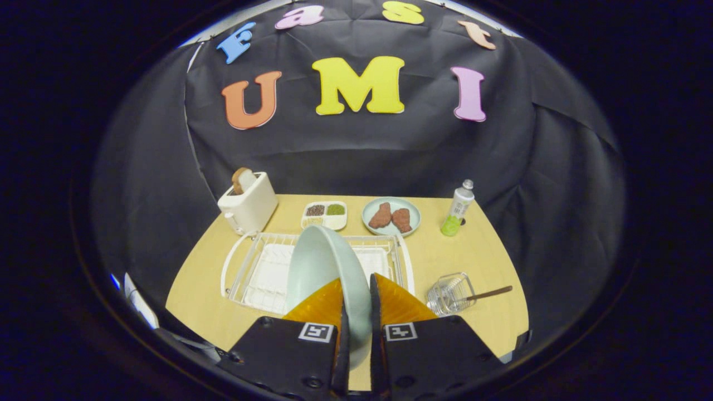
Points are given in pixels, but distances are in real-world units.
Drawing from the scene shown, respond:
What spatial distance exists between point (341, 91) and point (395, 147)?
0.363m

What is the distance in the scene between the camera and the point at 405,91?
56.8 centimetres

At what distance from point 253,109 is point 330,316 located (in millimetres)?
876

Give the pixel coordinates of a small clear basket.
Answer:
(448, 295)

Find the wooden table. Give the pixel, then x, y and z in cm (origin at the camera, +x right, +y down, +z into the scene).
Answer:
[479, 262], at (37.8, 21.2, 45.7)

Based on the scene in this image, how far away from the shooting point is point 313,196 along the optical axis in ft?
2.558

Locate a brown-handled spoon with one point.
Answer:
[490,293]

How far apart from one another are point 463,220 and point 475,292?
344 millimetres

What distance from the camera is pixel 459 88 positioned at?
1.689 feet

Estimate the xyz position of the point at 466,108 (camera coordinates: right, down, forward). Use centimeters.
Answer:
(46.0, -48.2, 57.3)

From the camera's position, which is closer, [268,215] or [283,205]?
[268,215]

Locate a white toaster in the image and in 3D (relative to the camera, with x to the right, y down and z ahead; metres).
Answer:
[249,207], at (-0.362, 0.010, 0.498)

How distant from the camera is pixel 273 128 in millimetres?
656

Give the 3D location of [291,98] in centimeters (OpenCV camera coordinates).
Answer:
(-29.0, -50.6, 57.4)

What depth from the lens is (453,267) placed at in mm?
450

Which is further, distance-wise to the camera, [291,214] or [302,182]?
[302,182]

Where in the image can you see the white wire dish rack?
(250, 273)

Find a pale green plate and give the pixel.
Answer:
[320,264]

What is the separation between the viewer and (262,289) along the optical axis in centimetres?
37.2

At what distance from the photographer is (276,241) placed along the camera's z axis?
0.537 m

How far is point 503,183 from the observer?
0.751 meters

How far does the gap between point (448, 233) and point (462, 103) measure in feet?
2.075

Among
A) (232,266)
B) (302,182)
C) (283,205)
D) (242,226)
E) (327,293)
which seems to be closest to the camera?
(327,293)
